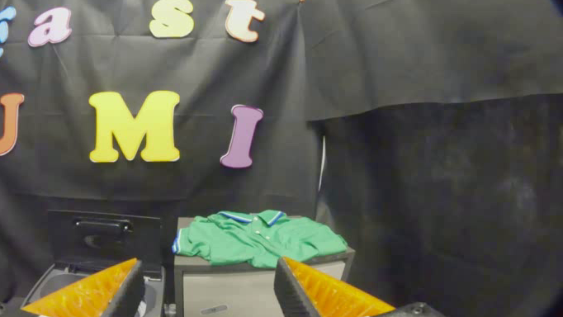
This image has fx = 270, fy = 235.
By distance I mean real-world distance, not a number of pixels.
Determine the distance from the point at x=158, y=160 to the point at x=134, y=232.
approx. 0.376 metres
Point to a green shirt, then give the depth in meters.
x=256, y=238, 0.567 metres
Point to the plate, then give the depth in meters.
no plate visible
